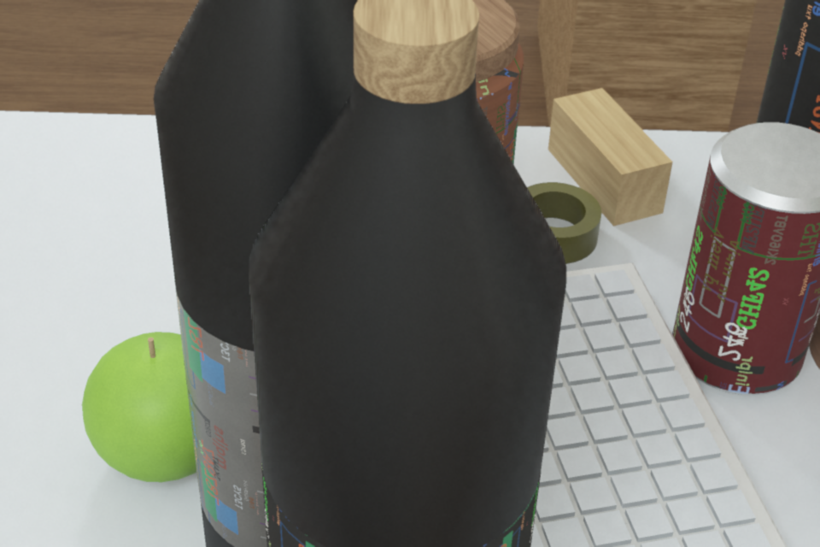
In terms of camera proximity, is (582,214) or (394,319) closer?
(394,319)

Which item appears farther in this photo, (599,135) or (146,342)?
(599,135)

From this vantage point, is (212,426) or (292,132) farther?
(212,426)

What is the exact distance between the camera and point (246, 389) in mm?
468

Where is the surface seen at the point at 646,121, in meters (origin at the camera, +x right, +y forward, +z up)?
(0.383, 2.179, 0.246)

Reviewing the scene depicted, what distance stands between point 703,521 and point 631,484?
35mm

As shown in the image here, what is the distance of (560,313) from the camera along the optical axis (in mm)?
366

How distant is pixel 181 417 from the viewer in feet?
1.879

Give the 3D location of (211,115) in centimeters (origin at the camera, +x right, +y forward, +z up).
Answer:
(-6.0, 40.5, 4.7)

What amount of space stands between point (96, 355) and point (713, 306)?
30.3 centimetres

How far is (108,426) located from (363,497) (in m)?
0.233

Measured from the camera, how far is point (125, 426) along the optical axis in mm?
571

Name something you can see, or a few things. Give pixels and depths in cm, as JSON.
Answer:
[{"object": "can", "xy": [753, 261], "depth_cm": 60.4}]

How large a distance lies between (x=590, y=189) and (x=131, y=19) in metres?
2.032

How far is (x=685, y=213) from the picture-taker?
77.1 cm

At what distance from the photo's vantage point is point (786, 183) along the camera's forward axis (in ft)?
1.936

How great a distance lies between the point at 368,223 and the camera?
33.2 centimetres

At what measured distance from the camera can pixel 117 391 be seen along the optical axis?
574 mm
